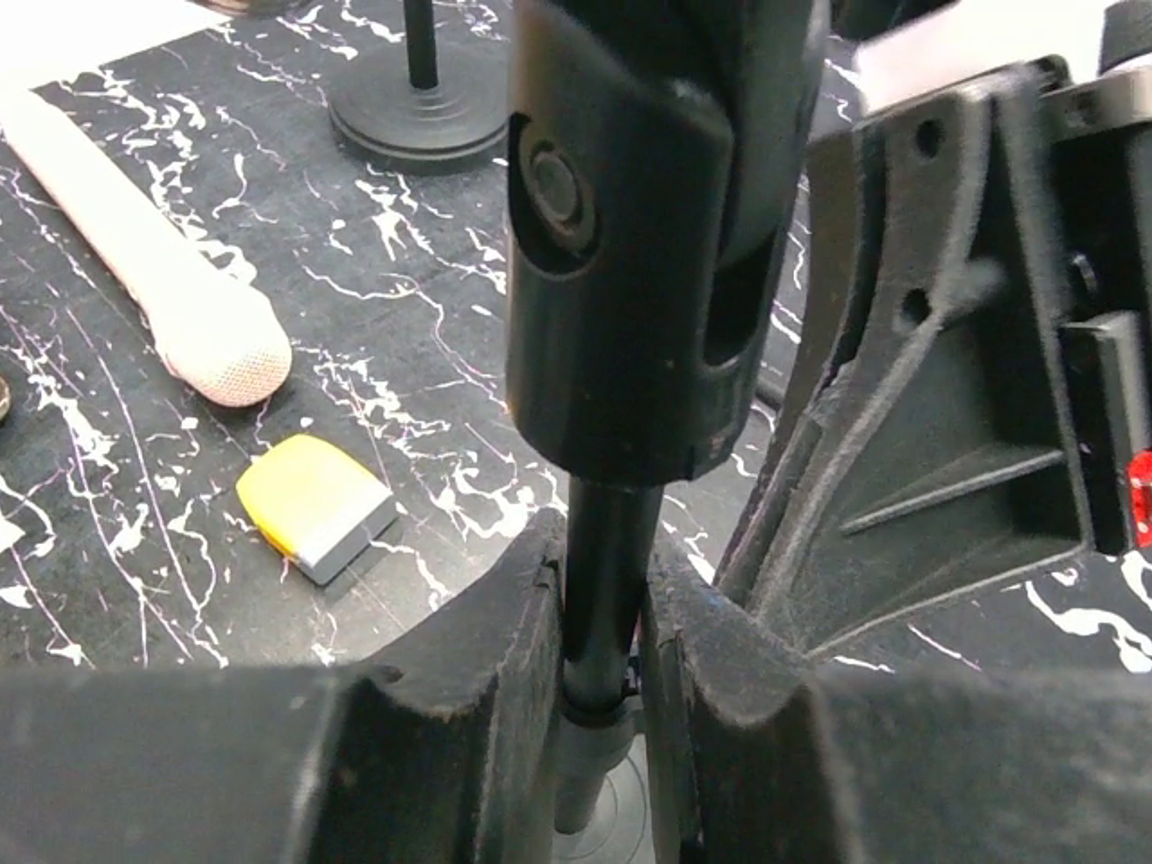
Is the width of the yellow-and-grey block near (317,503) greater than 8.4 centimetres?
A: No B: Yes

A

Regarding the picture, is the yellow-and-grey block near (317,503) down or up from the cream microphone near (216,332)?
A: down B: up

A

